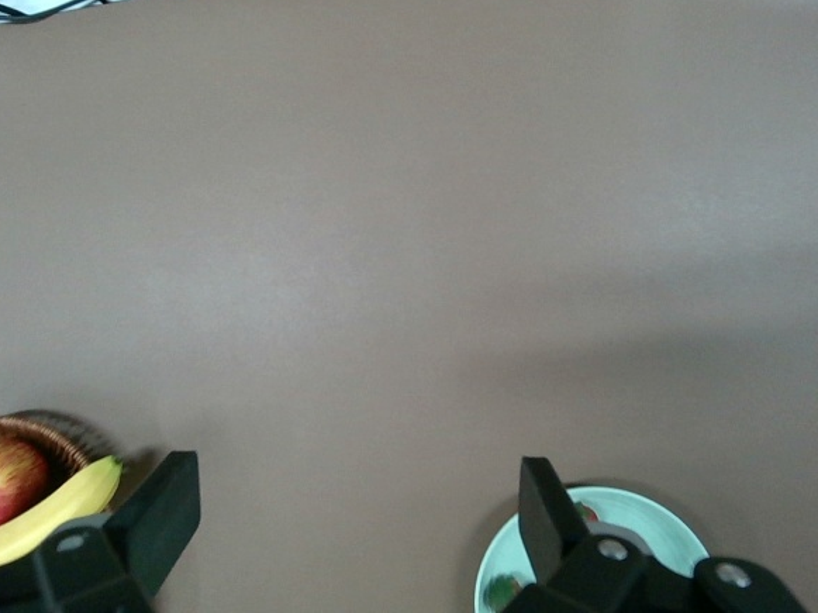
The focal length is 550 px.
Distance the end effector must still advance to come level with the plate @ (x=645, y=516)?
27.6 cm
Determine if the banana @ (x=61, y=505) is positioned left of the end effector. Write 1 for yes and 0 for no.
1
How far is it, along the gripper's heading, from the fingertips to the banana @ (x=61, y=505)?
26.1 cm
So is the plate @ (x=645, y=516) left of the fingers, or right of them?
Right
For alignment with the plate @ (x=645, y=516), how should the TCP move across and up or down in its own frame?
Right: 22.0 cm, then down: 16.0 cm
